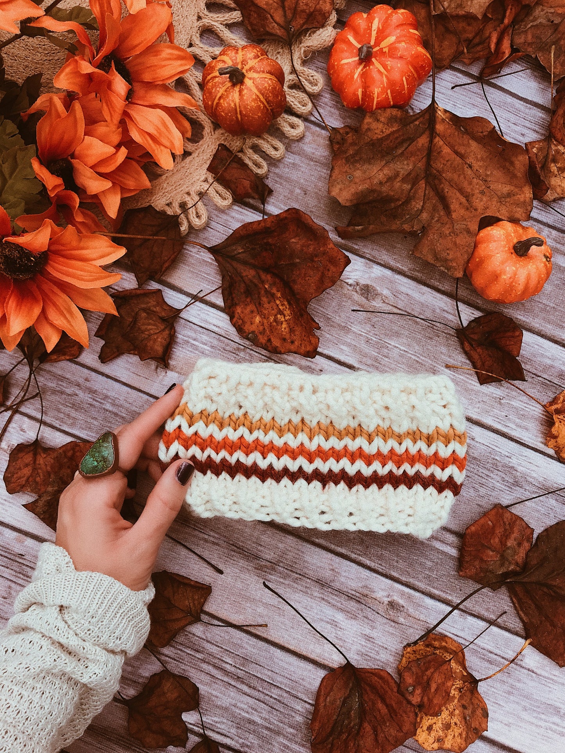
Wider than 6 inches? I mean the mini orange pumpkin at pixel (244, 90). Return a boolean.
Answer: False
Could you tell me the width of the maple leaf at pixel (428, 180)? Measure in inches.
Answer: Around 6.2 inches
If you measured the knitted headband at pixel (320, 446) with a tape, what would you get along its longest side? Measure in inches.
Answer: Around 8.8 inches
